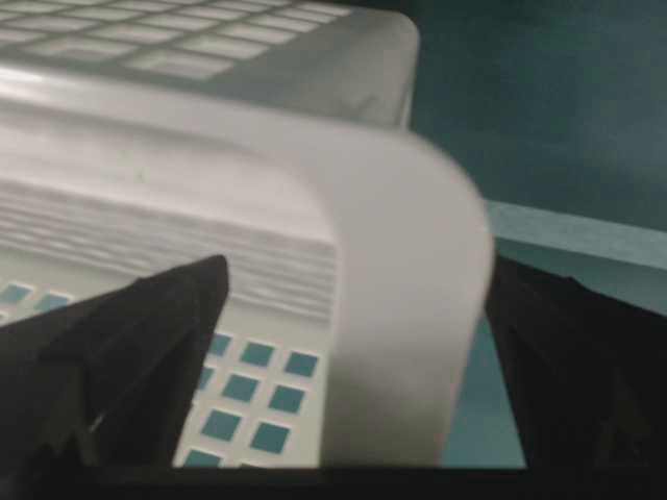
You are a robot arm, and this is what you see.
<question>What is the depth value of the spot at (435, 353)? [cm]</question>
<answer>around 7.6 centimetres</answer>
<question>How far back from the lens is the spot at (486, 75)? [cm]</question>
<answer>around 17.3 centimetres</answer>
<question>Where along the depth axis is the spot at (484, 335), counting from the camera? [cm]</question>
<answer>around 21.5 centimetres</answer>
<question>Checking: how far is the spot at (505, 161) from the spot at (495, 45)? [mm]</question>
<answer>around 32 millimetres</answer>
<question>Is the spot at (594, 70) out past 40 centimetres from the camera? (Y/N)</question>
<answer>N</answer>
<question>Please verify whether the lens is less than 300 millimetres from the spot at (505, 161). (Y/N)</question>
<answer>Y</answer>
